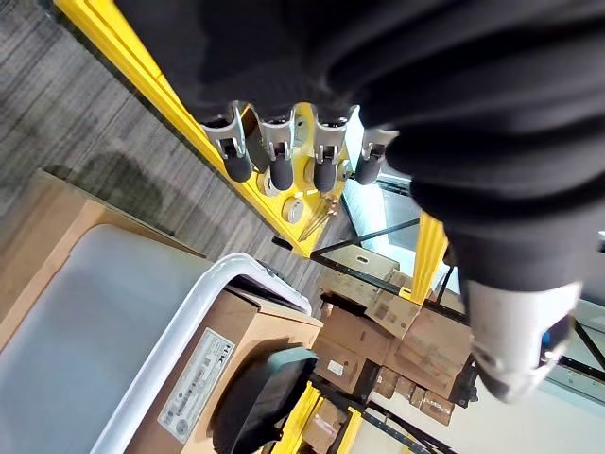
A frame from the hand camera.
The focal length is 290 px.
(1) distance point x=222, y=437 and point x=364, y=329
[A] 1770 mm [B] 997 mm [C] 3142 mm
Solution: A
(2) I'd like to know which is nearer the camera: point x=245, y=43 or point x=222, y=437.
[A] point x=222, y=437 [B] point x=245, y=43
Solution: B
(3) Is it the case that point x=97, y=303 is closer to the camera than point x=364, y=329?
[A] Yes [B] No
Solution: A
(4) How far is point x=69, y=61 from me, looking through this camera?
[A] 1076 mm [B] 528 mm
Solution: B
